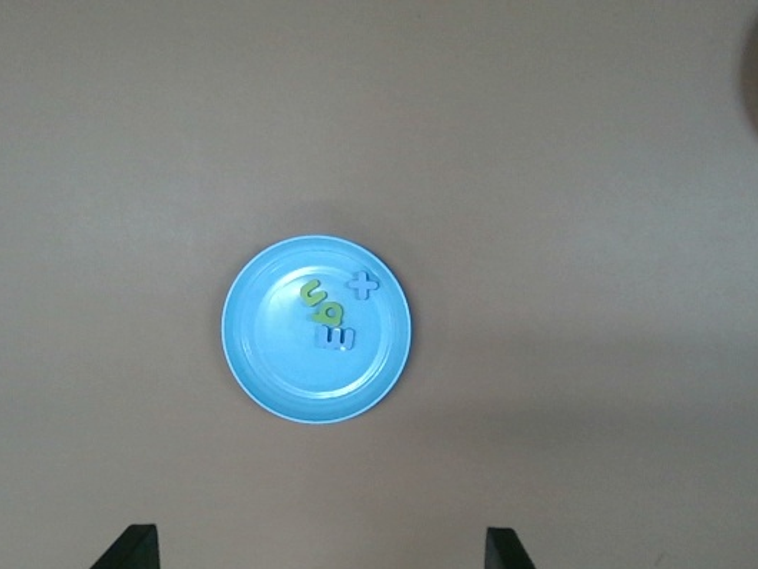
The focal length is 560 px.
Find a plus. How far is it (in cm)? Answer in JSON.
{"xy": [359, 285], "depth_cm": 59.4}
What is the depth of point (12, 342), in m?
0.62
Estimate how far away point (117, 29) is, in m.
0.57
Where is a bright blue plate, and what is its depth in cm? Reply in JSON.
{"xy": [315, 318], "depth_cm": 60.1}
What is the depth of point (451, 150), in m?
0.58
